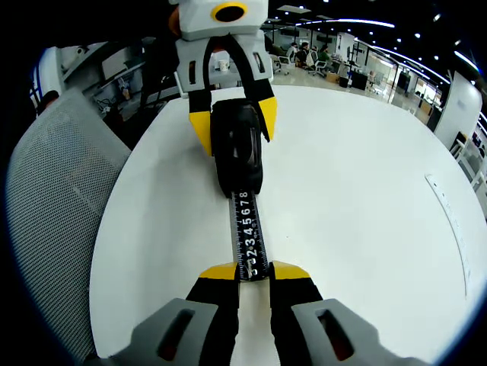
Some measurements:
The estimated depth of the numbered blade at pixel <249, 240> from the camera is 12.9 centimetres.
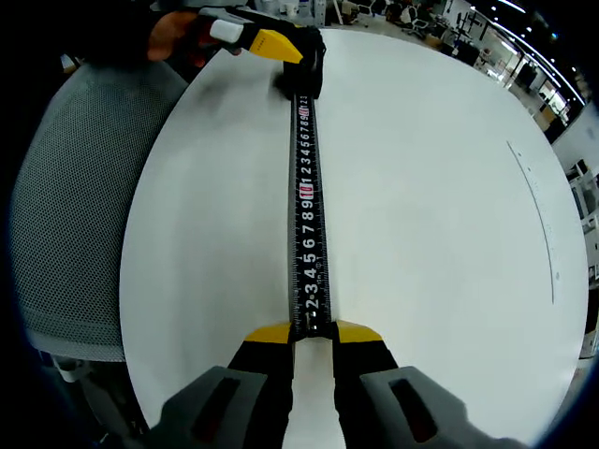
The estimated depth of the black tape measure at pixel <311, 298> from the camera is 11.9 centimetres.
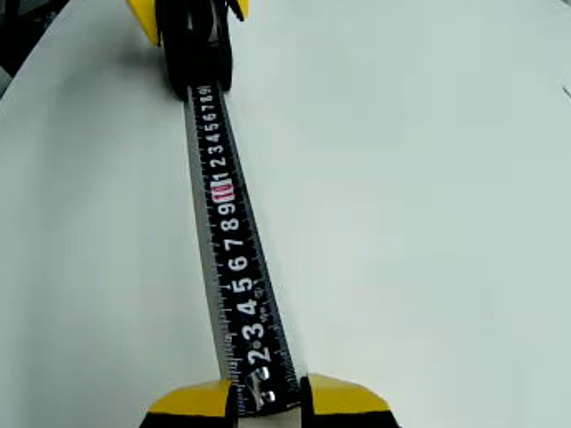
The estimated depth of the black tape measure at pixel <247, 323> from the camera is 13.1 centimetres.
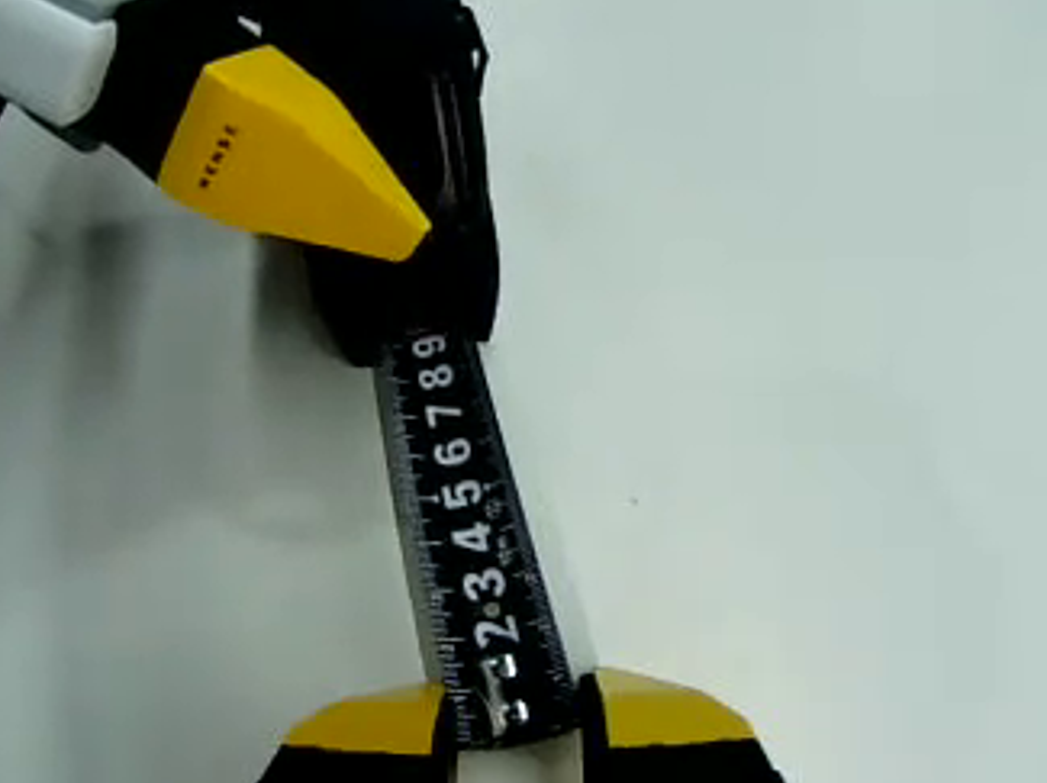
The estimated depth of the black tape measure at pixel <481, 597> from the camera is 12.2 centimetres.
